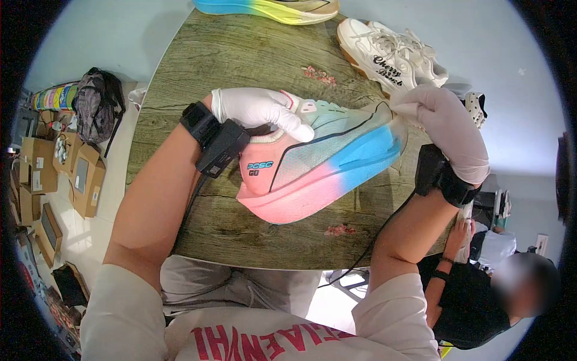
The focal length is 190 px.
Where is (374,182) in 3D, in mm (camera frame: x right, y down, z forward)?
(169, 10, 338)

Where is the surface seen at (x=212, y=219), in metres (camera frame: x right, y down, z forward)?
(-0.117, 0.064, 0.264)

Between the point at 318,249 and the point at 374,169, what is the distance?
17.7cm

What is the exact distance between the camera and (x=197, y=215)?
0.845 ft

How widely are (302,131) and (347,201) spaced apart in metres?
0.181

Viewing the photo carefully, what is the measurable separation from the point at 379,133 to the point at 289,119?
0.379 ft

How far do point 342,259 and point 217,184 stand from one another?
26.6 centimetres

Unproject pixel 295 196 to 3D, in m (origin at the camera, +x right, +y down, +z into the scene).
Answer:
(0.008, 0.022, 0.215)

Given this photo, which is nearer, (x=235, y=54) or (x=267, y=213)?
(x=267, y=213)

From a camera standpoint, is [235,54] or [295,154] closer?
[295,154]

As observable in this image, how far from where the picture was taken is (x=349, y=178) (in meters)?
0.218

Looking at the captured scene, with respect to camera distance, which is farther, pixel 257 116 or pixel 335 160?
pixel 335 160

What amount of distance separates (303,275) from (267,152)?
1.065 ft

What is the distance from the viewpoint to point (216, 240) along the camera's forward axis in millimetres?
265

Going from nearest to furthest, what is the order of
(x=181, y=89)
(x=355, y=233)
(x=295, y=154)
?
(x=295, y=154) → (x=181, y=89) → (x=355, y=233)

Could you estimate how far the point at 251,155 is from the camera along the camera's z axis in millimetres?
212

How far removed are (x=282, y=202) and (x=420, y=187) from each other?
0.193 m

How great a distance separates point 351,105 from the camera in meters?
0.321

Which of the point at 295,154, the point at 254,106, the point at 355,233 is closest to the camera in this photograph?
the point at 254,106

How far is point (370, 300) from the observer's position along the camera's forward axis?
232 mm

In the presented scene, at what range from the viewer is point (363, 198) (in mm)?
332

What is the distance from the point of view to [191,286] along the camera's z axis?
1.101 ft

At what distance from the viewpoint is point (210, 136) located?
0.662 feet
